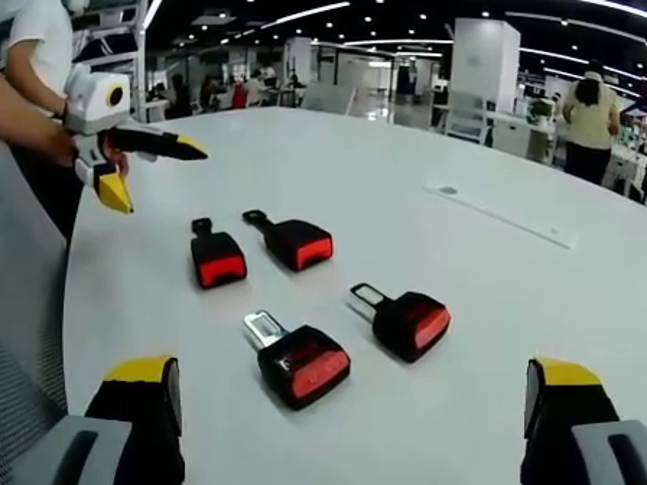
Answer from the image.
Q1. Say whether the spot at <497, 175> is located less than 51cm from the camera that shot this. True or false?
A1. false

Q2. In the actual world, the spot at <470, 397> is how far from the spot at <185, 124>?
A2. About 1.477m apart.

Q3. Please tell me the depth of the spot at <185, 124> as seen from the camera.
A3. Depth: 1.264m.

